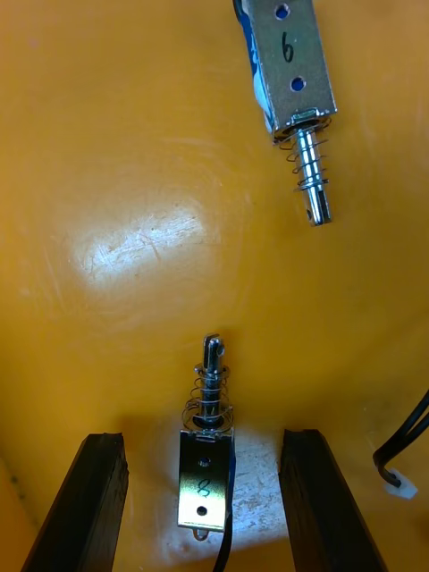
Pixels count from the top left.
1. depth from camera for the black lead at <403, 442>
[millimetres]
about 79mm
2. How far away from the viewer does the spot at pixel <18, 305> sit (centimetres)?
about 10.8cm
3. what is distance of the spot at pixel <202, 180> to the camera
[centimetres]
about 9.5cm
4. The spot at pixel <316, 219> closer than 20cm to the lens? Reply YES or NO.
YES
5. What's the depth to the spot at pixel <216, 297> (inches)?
about 3.9in
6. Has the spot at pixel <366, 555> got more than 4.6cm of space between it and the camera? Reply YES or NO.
YES
